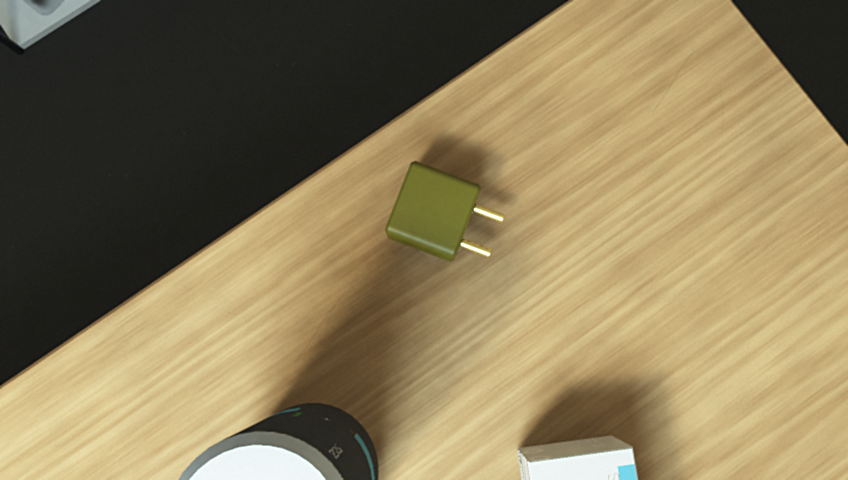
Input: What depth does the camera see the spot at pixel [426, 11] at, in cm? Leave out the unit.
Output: 130.8
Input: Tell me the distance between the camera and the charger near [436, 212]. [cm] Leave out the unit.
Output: 35.4
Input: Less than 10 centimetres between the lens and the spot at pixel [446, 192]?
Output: no
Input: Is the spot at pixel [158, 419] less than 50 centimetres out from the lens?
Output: yes
